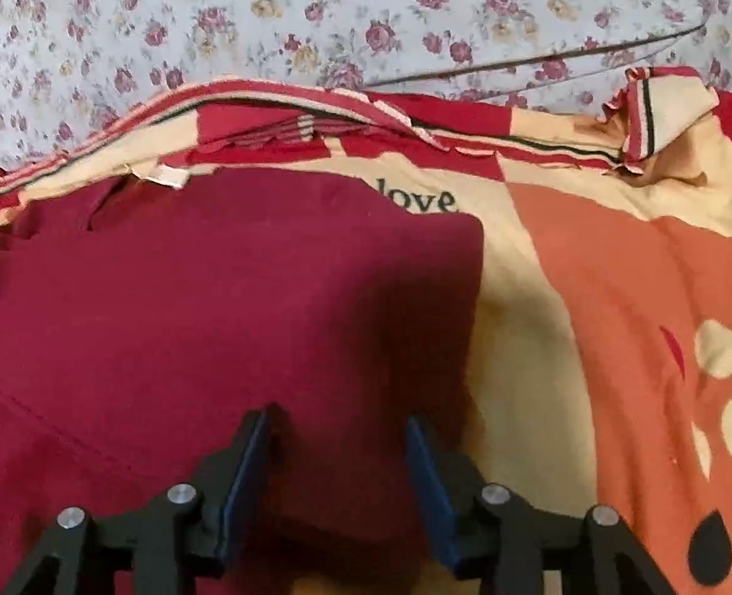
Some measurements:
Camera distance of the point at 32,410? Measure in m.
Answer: 0.113
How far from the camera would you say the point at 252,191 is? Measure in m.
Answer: 0.222
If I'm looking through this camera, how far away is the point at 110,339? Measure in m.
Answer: 0.134
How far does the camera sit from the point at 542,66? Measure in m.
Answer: 0.257
